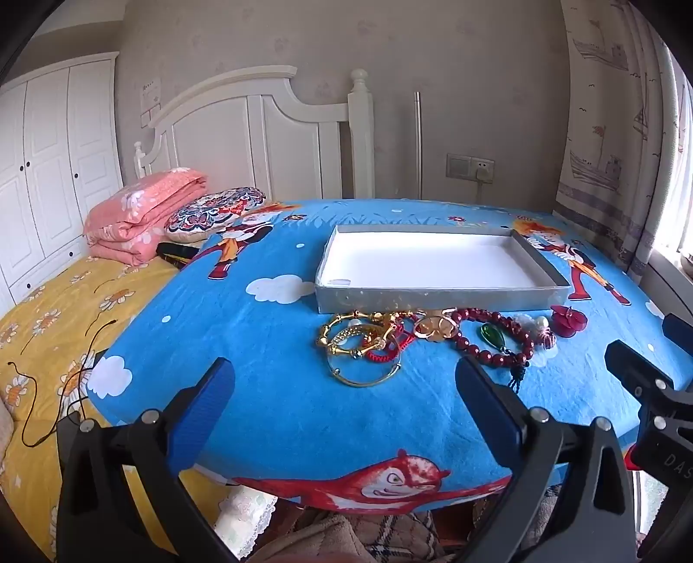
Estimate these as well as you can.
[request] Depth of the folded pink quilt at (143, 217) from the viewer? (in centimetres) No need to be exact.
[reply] 82 centimeters
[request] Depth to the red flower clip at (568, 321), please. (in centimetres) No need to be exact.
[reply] 20 centimeters
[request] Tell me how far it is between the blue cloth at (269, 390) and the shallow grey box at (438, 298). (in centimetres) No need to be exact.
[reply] 18 centimeters
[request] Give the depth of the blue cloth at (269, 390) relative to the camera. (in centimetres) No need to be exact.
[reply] 20 centimeters
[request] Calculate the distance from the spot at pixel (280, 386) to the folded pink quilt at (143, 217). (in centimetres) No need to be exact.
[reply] 104 centimeters
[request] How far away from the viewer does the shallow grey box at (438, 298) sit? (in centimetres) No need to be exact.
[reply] 25 centimeters
